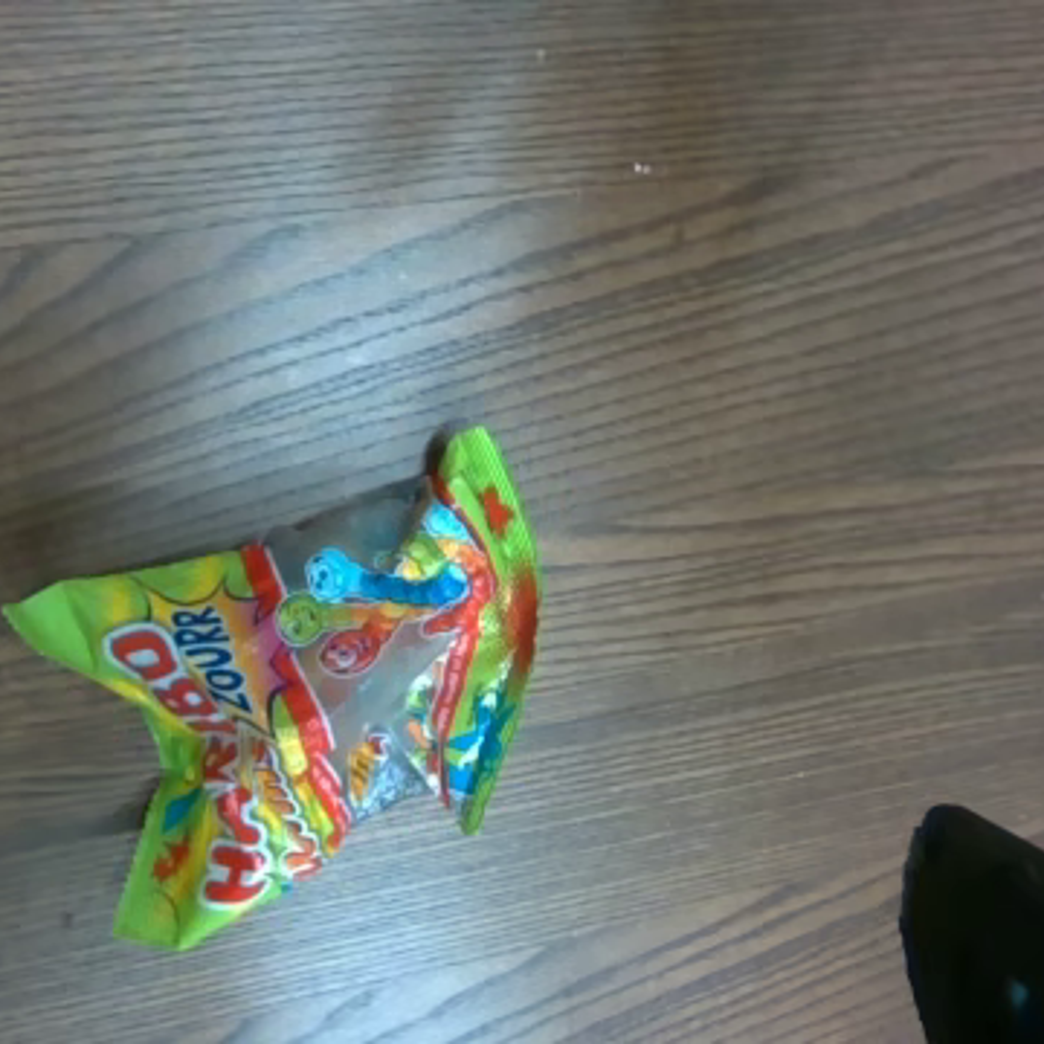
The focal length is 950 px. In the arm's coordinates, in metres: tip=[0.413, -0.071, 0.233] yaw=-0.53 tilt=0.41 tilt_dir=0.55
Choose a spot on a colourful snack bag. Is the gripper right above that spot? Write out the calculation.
Colourful snack bag: pixel (317, 653)
Going straight down, the gripper lands at: (262, 567)
Gap right in the image ≈ 0.016 m
Gap up in the image ≈ -0.025 m
Image right, in the arm's axes = (cos(yaw), sin(yaw)) = (cos(-0.53), sin(-0.53)) = (0.863, -0.506)
Image up, in the arm's axes = (-sin(yaw), cos(yaw)) = (0.506, 0.863)
Move = gap right × image right + gap up × image up = 0.016 × (0.863, -0.506) + (-0.025) × (0.506, 0.863) = (0.001, -0.030) m
New position = tip + move = (0.413, -0.071) + (0.001, -0.030) = (0.414, -0.101) m
Distance to move = √(0.001² + (-0.030)²) = 0.030 m
Lined up (within 0.02 m)? 0.030 ≥ 0.02, so no
